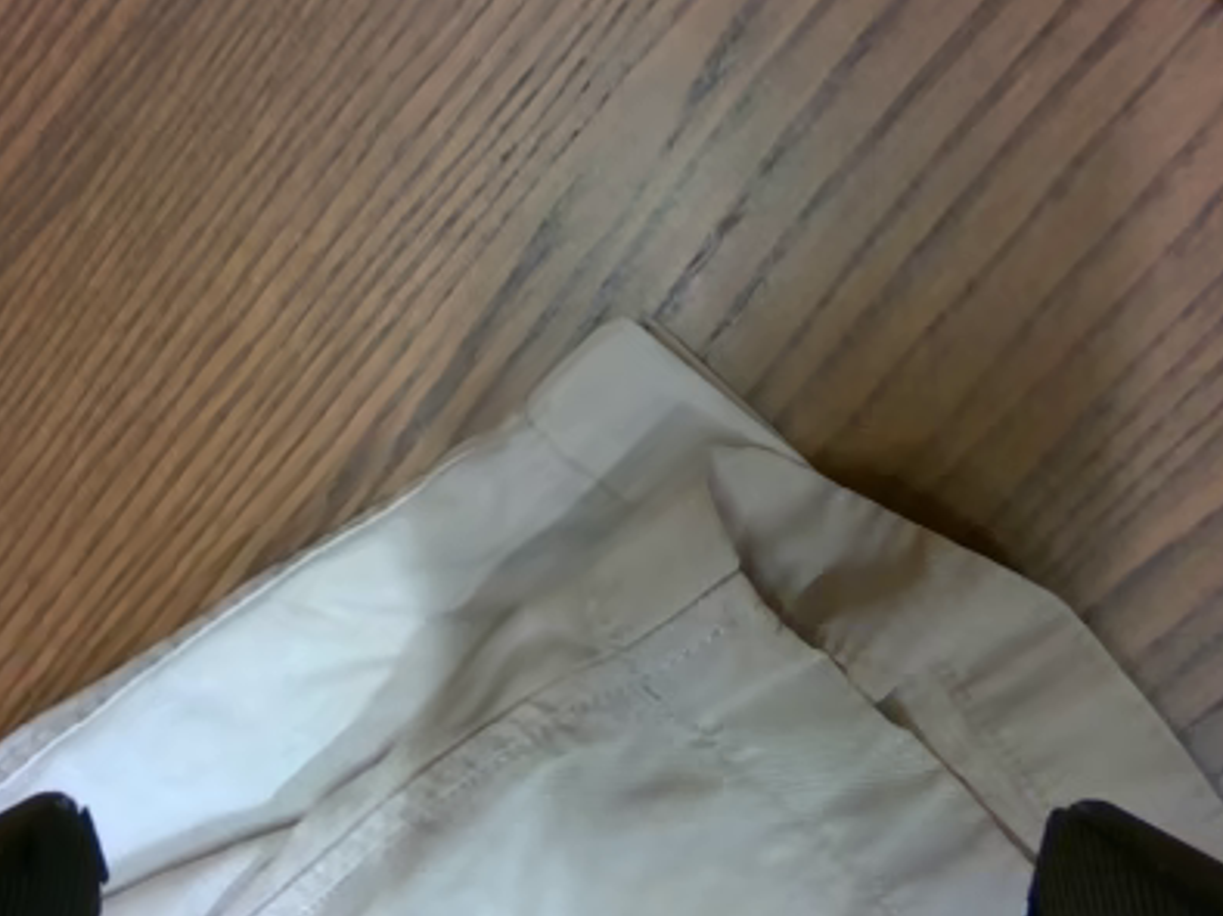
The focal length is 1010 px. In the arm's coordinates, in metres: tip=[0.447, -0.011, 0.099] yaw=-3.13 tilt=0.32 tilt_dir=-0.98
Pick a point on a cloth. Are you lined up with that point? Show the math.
Cloth: at (597, 768)
Where the gripper would land: (664, 575)
Offset right in the picture ~ -0.013 m
Offset up in the picture ~ -0.042 m
Picture right, in the arm's axes = (cos(yaw), sin(yaw)) = (cos(-3.13), sin(-3.13)) = (-1.000, -0.012)
Picture up, in the arm's axes = (-sin(yaw), cos(yaw)) = (0.012, -1.000)
Move = offset right * picture right + offset up * picture up = -0.013 * (-1.000, -0.012) + (-0.042) * (0.012, -1.000) = (0.012, 0.042) m
Goal = tip + move = (0.447, -0.011) + (0.012, 0.042) = (0.459, 0.031) m
Length of the move = sqrt(0.012**2 + 0.042**2) = 0.044 m
Lined up (within 0.02 m)? 0.044 >= 0.02, so no
